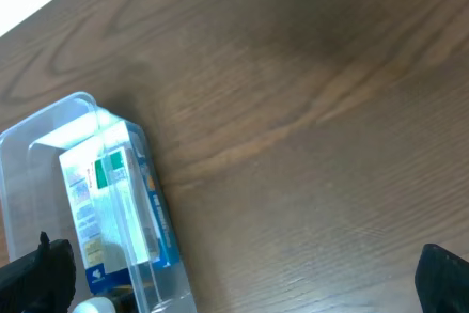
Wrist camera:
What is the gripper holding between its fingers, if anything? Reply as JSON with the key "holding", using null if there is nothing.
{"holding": null}
If the end effector travels 0.11m straight along where it's pointed, does it stop short of the container near (24, 167)? Reply YES or NO.
YES.
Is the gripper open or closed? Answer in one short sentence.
The gripper is open.
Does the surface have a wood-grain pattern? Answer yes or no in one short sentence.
Yes, the surface has a wood-grain pattern.
